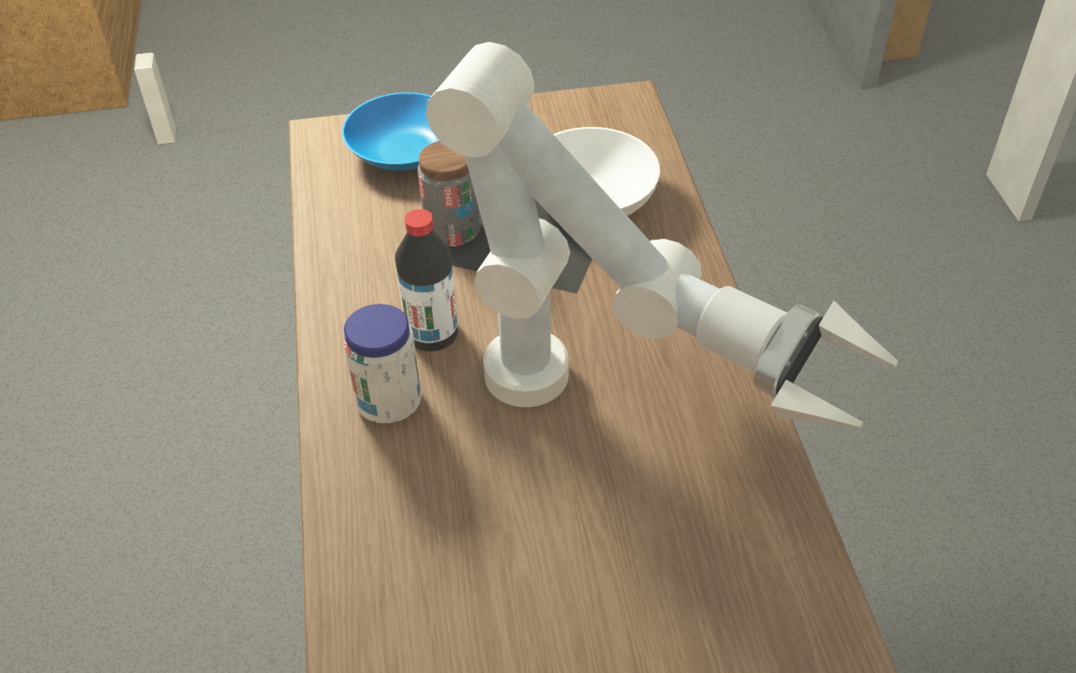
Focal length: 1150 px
What's the z-distance of the jar located at <448, 194> from the camera? Answer in cm. Reply in plain English.
The camera is 140 cm from the jar located at <448, 194>.
What's the z-distance of the bottle located at <426, 283> from the camera? Answer in cm. Reply in plain English.
The camera is 127 cm from the bottle located at <426, 283>.
What's the z-distance of the bowl located at <389, 130> from the camera? Answer in cm. Reply in plain English.
The camera is 163 cm from the bowl located at <389, 130>.
What's the z-distance of the surface at <450, 117> from the camera? Answer in cm. Reply in plain English.
The camera is 103 cm from the surface at <450, 117>.
What's the z-distance of the surface at <115, 236> from the camera? Answer in cm. Reply in plain English.
The camera is 282 cm from the surface at <115, 236>.
What's the z-distance of the surface at <925, 103> from the camera? Answer in cm. Reply in plain English.
The camera is 315 cm from the surface at <925, 103>.
